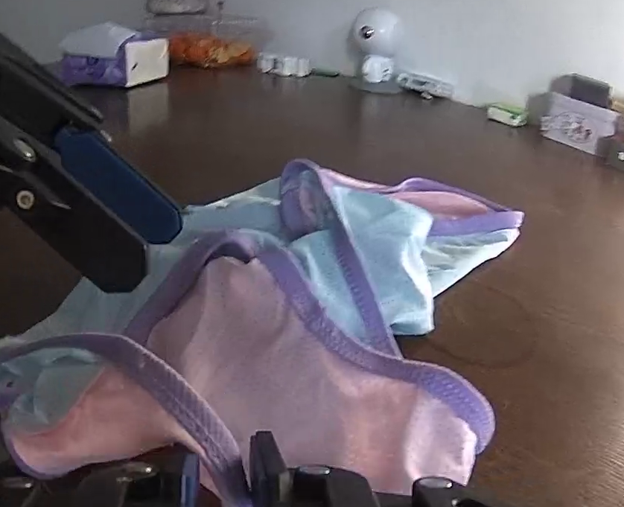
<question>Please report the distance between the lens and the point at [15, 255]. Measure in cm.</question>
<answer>31 centimeters</answer>
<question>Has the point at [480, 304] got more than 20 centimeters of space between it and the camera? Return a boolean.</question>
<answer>true</answer>
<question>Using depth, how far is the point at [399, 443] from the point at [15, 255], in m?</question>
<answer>0.26 meters</answer>
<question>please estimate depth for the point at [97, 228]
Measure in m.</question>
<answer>0.15 meters</answer>
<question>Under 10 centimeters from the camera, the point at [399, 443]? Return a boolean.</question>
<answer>false</answer>
